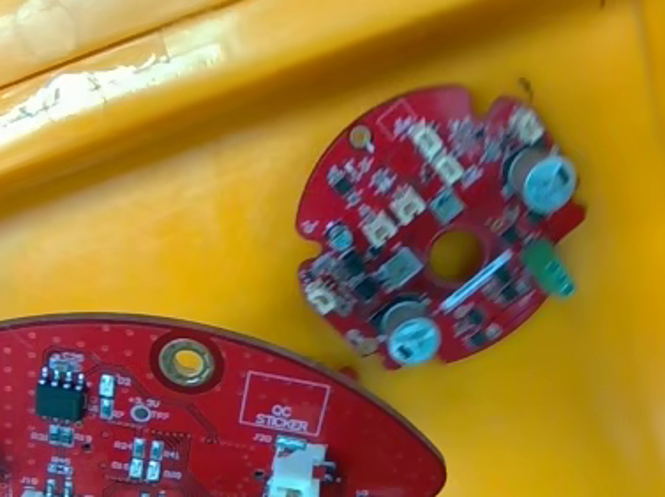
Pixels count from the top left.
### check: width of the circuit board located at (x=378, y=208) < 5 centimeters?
no

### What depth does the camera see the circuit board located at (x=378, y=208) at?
21.1 centimeters

